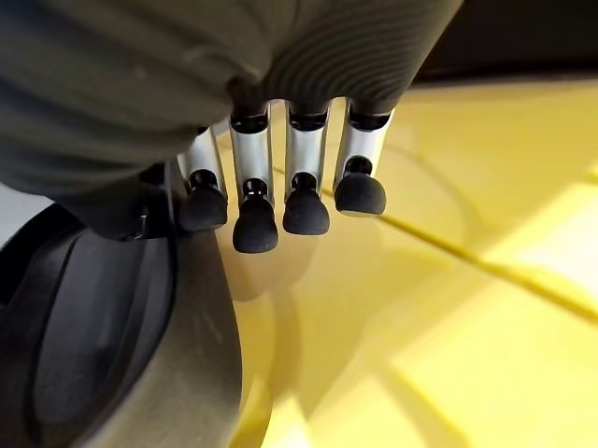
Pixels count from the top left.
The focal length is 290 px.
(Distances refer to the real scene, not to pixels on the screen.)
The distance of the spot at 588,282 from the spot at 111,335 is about 24.4 centimetres.
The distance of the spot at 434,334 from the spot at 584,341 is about 6.1 centimetres.
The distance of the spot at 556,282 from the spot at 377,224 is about 10.2 centimetres.
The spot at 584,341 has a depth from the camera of 13.0 centimetres.
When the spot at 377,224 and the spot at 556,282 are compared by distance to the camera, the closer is the spot at 556,282.
